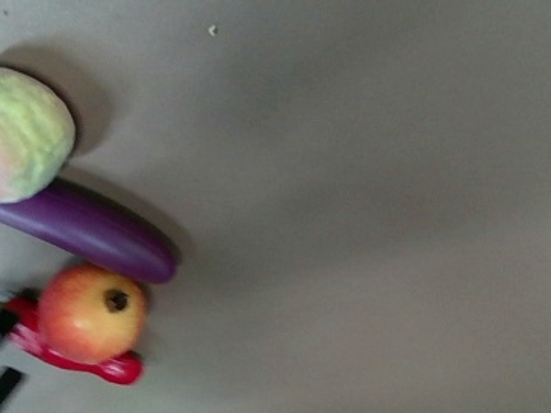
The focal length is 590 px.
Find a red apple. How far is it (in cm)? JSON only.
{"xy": [90, 307], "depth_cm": 41.9}
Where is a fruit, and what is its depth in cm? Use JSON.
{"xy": [3, 130], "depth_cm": 32.5}
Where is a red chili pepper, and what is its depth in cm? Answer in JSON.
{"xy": [120, 369], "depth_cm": 52.3}
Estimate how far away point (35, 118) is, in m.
0.336
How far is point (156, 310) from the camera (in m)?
0.488
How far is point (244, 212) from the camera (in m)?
0.386
